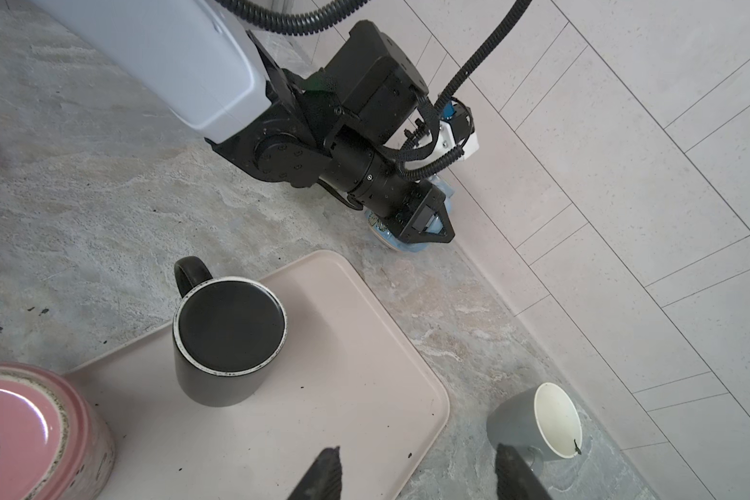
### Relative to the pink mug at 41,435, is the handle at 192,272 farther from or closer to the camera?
farther

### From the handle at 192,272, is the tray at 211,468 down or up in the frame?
down

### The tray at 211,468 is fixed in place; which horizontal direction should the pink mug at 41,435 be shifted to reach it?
right

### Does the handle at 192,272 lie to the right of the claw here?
Nope.

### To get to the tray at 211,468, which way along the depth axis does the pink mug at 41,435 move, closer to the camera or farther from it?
farther

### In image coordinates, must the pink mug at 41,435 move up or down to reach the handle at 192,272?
up

